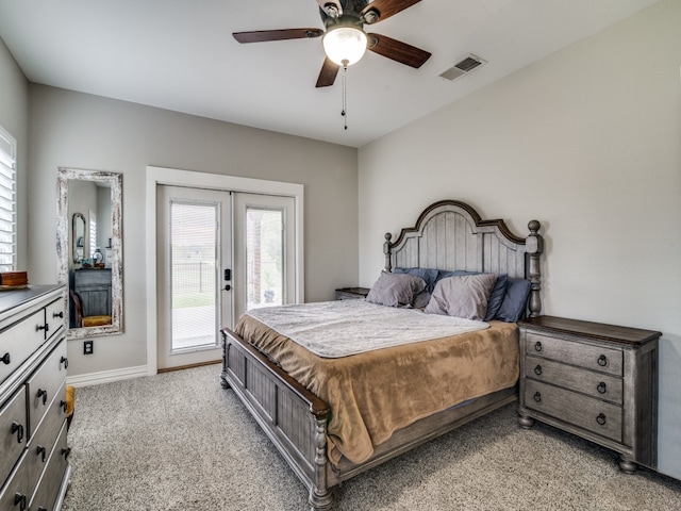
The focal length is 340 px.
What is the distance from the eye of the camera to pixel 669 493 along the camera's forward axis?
1.88 metres

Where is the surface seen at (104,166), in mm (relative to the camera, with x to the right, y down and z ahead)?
(-2403, -906, 3445)

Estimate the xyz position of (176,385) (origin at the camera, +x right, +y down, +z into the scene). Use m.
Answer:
(-1.62, 1.29, 3.33)

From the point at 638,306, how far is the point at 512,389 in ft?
3.38

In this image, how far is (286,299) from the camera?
4555mm

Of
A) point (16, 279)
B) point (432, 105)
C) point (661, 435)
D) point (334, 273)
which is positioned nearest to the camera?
point (16, 279)

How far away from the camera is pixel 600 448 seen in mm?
2254

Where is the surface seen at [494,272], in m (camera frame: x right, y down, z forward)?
(1.43, 0.15, 3.14)

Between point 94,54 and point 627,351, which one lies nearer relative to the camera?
point 627,351

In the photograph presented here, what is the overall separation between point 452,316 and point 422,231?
1274 millimetres

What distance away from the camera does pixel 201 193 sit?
156 inches

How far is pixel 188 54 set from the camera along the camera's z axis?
271 cm

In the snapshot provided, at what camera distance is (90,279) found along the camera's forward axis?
3.42m

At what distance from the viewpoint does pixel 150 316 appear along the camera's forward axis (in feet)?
11.9

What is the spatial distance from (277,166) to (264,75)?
4.81 ft

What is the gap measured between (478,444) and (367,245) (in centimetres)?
305

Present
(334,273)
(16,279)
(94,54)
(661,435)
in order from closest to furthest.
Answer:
(16,279) < (661,435) < (94,54) < (334,273)

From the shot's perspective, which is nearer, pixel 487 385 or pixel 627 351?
pixel 627 351

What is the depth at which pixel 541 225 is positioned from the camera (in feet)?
9.29

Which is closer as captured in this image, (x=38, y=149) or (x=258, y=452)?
(x=258, y=452)

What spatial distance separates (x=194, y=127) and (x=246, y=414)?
3.13 meters

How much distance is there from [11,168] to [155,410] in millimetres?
2265

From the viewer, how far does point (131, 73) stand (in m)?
3.00
